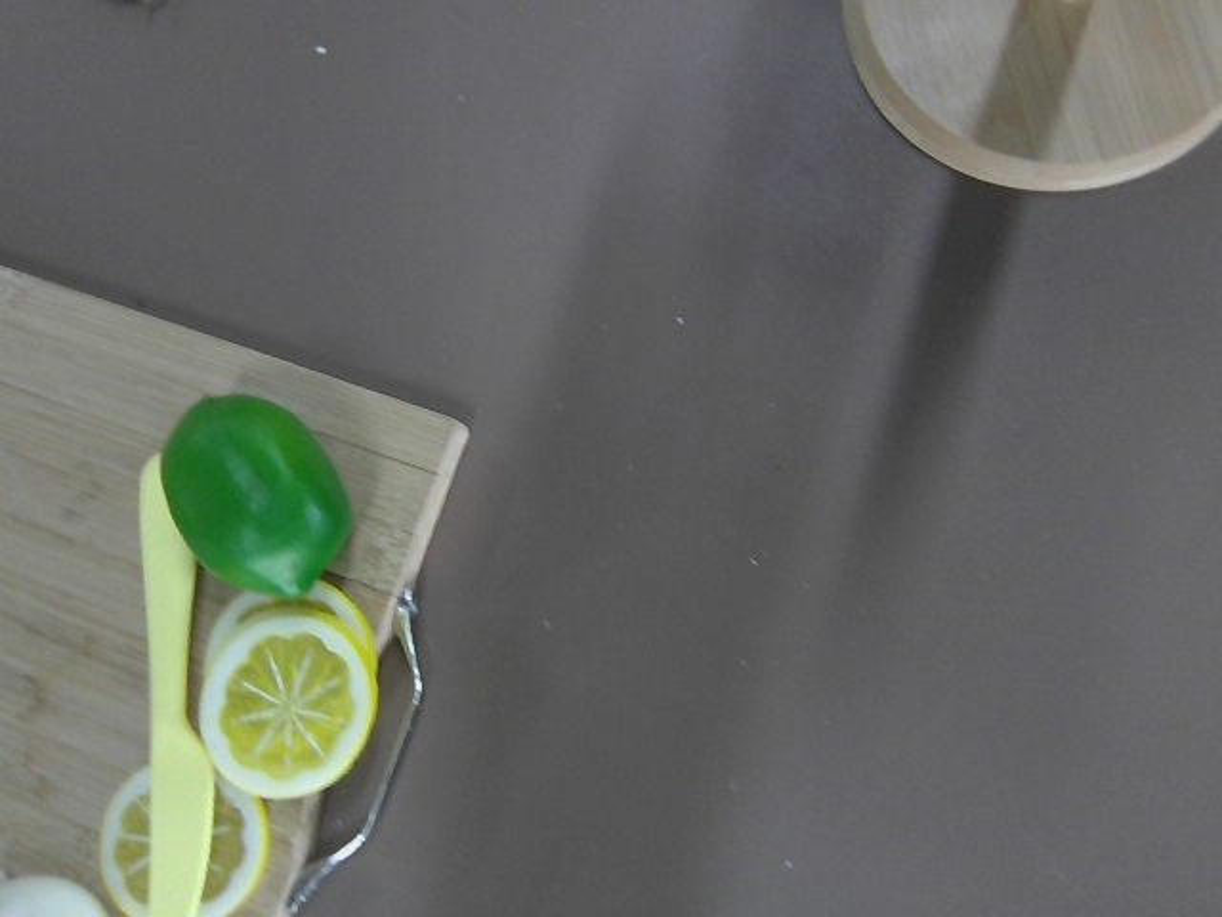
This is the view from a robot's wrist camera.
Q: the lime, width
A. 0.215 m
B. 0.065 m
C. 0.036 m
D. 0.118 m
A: B.
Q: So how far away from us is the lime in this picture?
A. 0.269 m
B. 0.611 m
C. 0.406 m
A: A.
